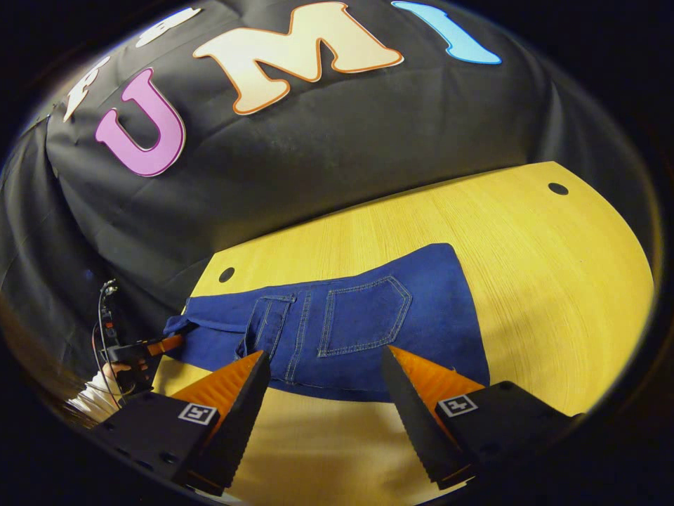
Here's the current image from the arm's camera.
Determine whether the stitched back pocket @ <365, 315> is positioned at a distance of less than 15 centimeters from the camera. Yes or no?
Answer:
No
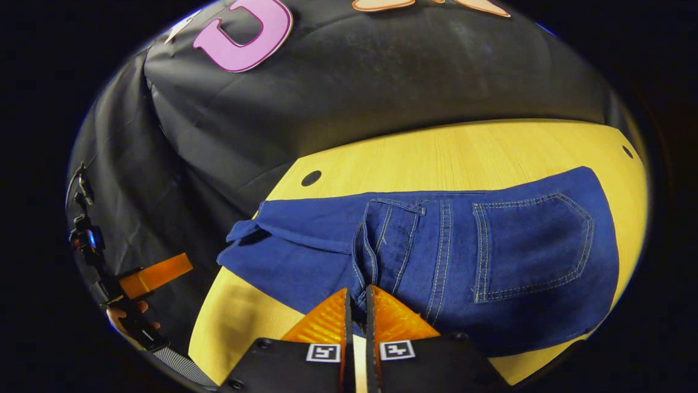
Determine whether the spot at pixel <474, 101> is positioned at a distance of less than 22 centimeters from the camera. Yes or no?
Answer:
No
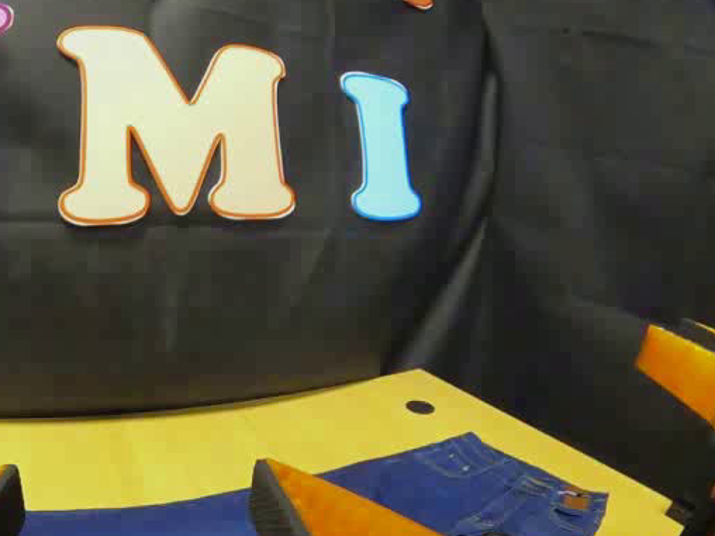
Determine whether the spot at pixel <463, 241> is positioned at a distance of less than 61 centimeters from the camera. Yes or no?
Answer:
No
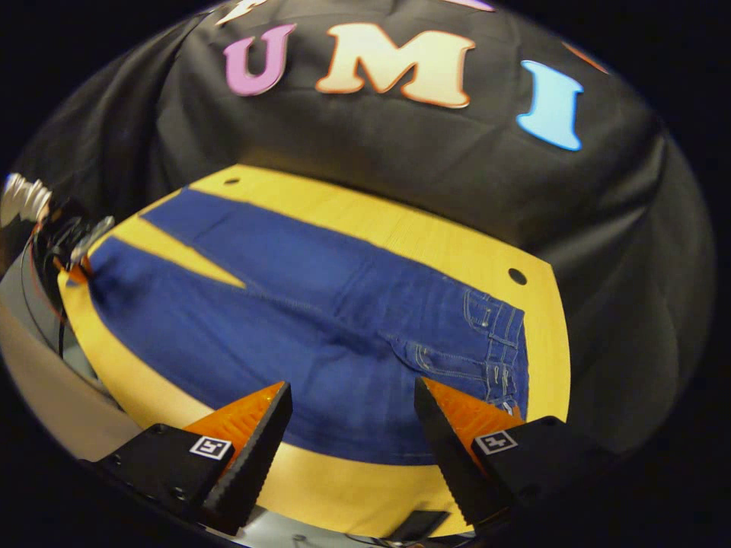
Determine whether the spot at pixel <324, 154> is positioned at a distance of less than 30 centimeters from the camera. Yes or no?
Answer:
No
